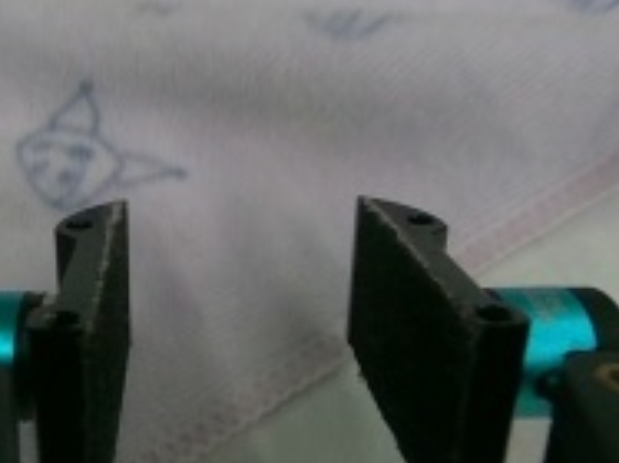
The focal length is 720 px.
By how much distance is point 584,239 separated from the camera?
0.13 metres

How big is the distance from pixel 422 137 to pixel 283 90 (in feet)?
0.08

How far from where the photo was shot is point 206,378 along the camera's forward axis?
107 millimetres

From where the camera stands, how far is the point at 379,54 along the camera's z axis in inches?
5.41

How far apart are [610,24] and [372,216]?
80mm

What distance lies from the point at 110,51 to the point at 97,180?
0.03 m

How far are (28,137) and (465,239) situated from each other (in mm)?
76

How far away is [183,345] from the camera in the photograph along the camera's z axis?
108mm

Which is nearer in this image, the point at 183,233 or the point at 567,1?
the point at 183,233

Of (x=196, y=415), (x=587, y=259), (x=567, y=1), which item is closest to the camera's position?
(x=196, y=415)

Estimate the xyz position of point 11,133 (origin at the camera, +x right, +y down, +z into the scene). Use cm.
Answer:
(-5.3, -1.7, 12.1)

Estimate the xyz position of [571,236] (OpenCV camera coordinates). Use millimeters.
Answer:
(41, 1, 126)

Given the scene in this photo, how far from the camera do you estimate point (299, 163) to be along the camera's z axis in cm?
12.5

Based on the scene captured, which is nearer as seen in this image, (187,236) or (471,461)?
(471,461)

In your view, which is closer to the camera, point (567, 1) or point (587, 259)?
point (587, 259)

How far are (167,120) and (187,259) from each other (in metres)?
0.03

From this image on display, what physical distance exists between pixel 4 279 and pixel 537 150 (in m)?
0.09

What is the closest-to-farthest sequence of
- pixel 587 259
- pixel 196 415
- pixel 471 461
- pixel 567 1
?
pixel 471 461 → pixel 196 415 → pixel 587 259 → pixel 567 1

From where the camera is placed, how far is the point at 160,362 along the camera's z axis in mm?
107

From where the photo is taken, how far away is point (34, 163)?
0.12m

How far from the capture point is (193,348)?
10.8 centimetres

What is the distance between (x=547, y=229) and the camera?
0.13m

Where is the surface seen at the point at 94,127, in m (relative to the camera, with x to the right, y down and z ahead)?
(-0.038, -0.019, 0.123)
